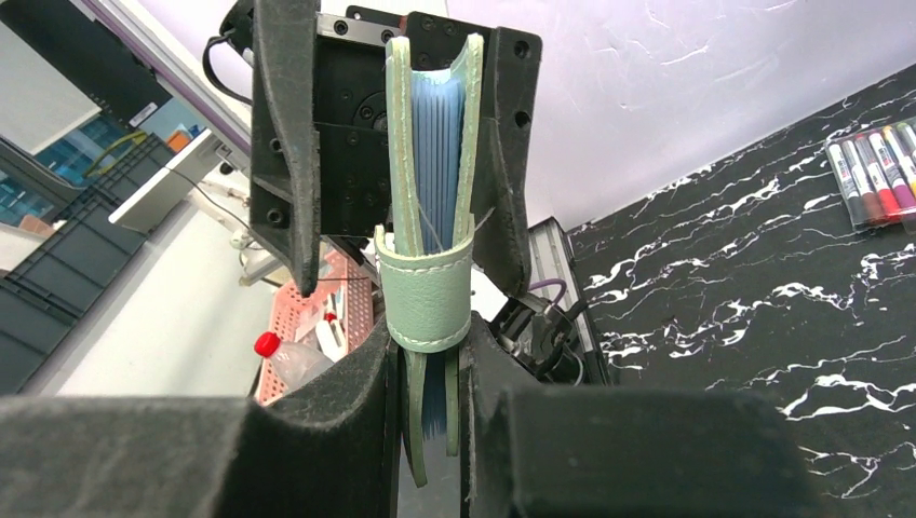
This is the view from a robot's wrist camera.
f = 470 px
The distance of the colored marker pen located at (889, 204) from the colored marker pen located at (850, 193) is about four centimetres.
